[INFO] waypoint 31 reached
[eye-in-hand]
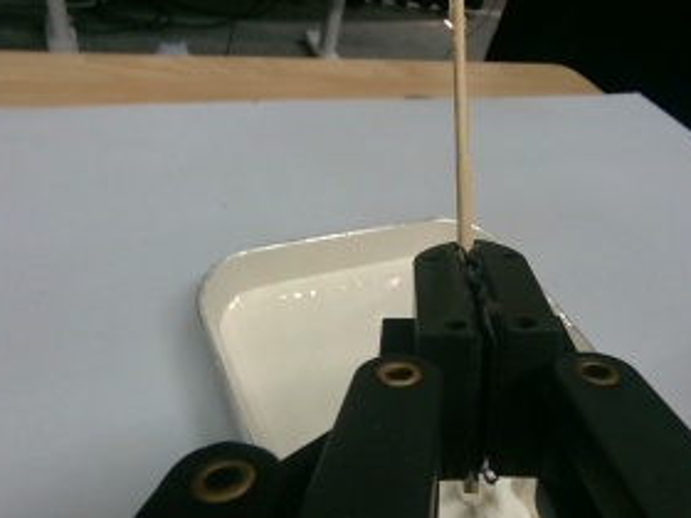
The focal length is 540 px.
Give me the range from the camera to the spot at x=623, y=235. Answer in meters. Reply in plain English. Roughly 0.327 m.
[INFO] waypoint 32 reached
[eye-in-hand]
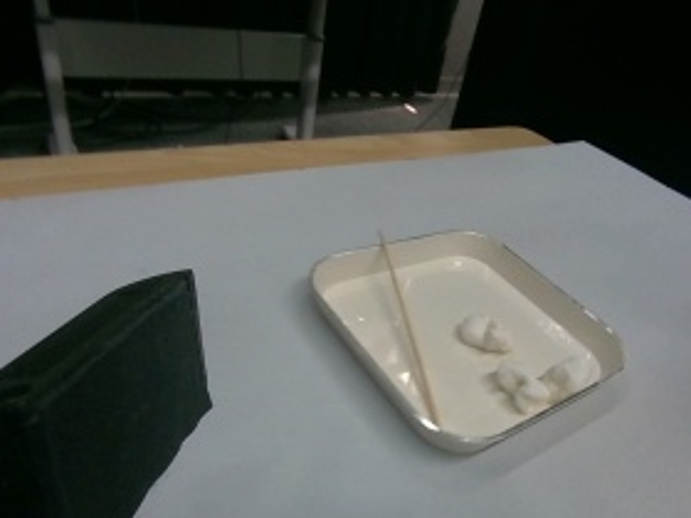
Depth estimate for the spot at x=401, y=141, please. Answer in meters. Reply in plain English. 0.592 m from the camera.
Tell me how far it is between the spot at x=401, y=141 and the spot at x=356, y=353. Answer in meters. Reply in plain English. They're about 0.366 m apart.
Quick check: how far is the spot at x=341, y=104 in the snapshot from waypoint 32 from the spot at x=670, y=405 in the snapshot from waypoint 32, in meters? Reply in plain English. ~2.346 m
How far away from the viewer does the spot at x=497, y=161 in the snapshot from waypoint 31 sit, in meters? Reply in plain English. Somewhere near 0.359 m.
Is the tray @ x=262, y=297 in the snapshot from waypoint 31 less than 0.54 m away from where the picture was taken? Yep
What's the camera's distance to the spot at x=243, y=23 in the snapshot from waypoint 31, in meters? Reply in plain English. Roughly 1.890 m from the viewpoint.
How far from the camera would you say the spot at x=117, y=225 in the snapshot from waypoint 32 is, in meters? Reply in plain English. Approximately 0.359 m.
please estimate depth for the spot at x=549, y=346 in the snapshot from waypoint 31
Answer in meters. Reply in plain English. 0.075 m.
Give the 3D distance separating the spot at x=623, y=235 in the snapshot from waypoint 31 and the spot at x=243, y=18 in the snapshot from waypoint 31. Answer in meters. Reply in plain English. Approximately 1.853 m.
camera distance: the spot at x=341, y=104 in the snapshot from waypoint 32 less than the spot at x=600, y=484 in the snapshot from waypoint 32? Nope
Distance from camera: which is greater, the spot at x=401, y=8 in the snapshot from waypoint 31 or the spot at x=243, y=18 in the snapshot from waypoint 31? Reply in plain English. The spot at x=401, y=8 in the snapshot from waypoint 31, by depth.
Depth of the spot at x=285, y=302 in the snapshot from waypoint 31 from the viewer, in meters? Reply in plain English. It's roughly 0.235 m from the lens.
